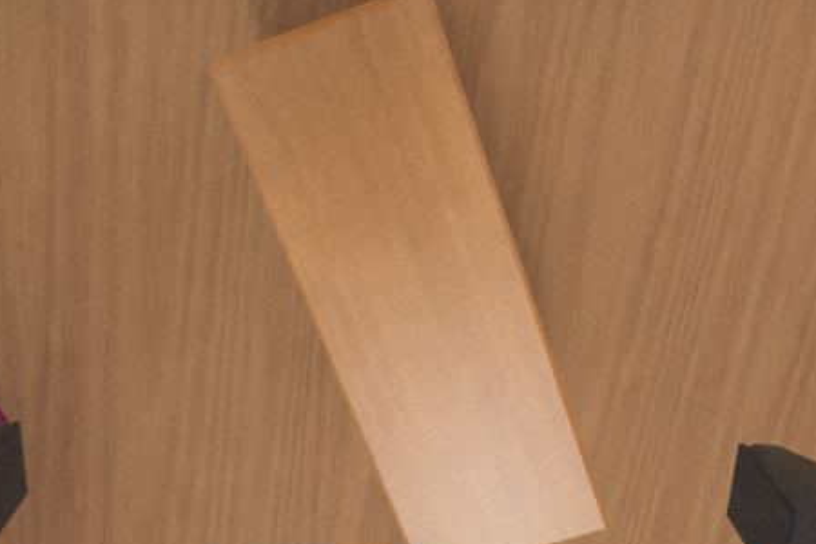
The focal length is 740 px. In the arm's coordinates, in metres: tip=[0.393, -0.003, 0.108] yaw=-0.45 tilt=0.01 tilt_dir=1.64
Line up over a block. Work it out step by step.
Block: at (412, 278)
Going straight down, the gripper lands at: (380, 371)
Offset right in the image ≈ 0.005 m
Offset up in the image ≈ 0.018 m
Image right, in the arm's axes = (cos(yaw), sin(yaw)) = (cos(-0.45), sin(-0.45)) = (0.900, -0.435)
Image up, in the arm's axes = (-sin(yaw), cos(yaw)) = (0.435, 0.900)
Move = offset right × image right + offset up × image up = 0.005 × (0.900, -0.435) + 0.018 × (0.435, 0.900) = (0.012, 0.014) m
Goal = tip + move = (0.393, -0.003) + (0.012, 0.014) = (0.405, 0.011) m
Distance to move = √(0.012² + 0.014²) = 0.018 m
Already lined up (within 0.02 m)? 0.018 < 0.02, so yes
